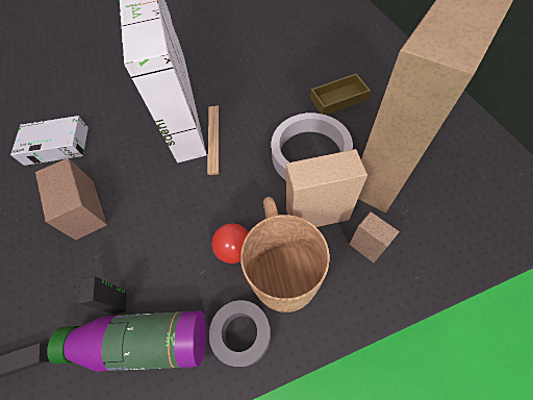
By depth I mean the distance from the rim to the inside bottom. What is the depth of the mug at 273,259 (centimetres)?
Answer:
About 6.8cm.
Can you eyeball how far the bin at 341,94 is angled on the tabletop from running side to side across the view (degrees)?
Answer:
About 23 degrees.
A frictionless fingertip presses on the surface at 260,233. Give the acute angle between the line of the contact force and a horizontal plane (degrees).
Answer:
About 1 degree.
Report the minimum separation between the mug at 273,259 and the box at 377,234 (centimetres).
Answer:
About 4.2cm.
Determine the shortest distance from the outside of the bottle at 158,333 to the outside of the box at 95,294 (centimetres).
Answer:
About 0.6cm.
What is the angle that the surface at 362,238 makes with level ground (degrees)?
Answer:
About 90 degrees.
